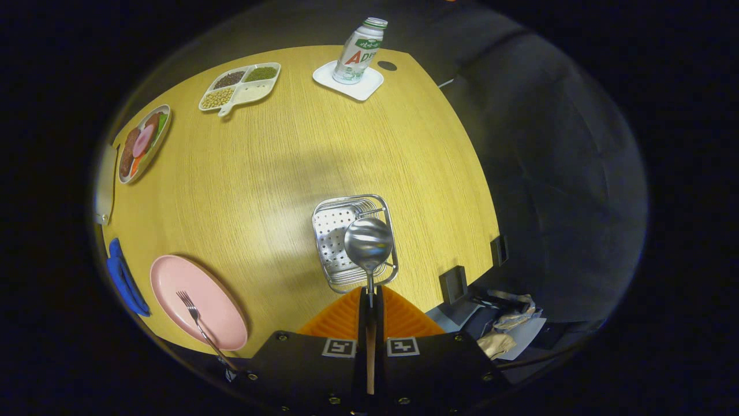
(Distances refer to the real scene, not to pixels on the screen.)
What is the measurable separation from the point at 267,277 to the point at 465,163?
0.479 metres

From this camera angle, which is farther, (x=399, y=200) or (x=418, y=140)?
(x=418, y=140)

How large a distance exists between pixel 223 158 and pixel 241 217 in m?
0.120

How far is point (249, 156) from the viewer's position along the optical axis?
0.230 metres

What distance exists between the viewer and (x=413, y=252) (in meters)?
0.307

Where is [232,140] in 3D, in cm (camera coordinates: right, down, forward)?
(-23.7, -13.4, 21.9)

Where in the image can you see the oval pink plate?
(172, 283)

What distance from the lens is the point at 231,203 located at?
8.33 inches

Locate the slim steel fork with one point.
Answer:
[199,326]

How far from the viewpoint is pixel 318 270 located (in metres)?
0.245

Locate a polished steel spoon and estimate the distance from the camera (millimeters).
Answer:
(369, 242), 144 millimeters

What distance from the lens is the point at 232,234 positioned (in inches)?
8.11

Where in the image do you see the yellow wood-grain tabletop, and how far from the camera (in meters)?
(324,138), 0.281 meters

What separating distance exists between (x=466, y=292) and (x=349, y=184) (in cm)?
33.7

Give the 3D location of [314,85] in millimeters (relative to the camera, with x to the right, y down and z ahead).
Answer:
(-127, -298, 287)

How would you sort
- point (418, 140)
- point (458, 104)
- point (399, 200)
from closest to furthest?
1. point (399, 200)
2. point (418, 140)
3. point (458, 104)

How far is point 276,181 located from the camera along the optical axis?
0.798ft

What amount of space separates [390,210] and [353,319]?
228 millimetres

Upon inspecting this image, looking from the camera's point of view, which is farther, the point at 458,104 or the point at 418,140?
the point at 458,104

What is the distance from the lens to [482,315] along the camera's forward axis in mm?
856

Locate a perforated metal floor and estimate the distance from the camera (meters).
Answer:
(332, 230), 0.243 meters

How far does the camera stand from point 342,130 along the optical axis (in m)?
0.296

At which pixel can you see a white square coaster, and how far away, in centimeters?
(360, 90), 31.7 centimeters
